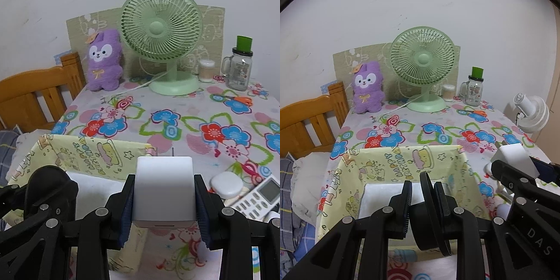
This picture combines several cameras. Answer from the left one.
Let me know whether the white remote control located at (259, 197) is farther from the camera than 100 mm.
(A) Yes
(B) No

A

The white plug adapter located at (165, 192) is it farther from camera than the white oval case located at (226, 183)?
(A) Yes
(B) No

B

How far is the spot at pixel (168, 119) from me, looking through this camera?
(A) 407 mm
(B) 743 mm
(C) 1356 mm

A

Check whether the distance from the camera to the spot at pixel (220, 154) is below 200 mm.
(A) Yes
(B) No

B

